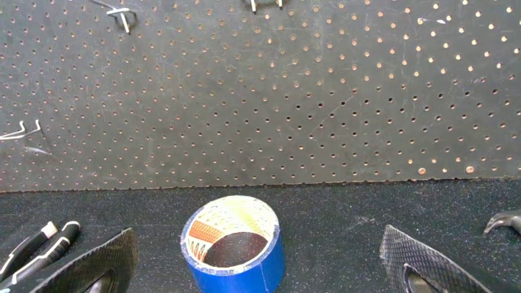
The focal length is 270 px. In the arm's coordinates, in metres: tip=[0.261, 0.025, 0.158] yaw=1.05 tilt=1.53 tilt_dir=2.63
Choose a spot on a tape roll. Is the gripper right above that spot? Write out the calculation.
Tape roll: at (234, 243)
Spot straight below the gripper: below the picture
Offset right in the picture ≈ -0.051 m
Offset up in the picture ≈ 0.124 m
Picture right, in the arm's axes = (cos(yaw), sin(yaw)) = (cos(1.05), sin(1.05)) = (0.498, 0.867)
Picture up, in the arm's axes = (-sin(yaw), cos(yaw)) = (-0.867, 0.498)
Move = offset right × picture right + offset up × picture up = -0.051 × (0.498, 0.867) + 0.124 × (-0.867, 0.498) = (-0.133, 0.018) m
Goal = tip + move = (0.261, 0.025) + (-0.133, 0.018) = (0.128, 0.043) m
Distance to move = √((-0.133)² + 0.018²) = 0.134 m
Lined up (within 0.02 m)? 0.134 ≥ 0.02, so no
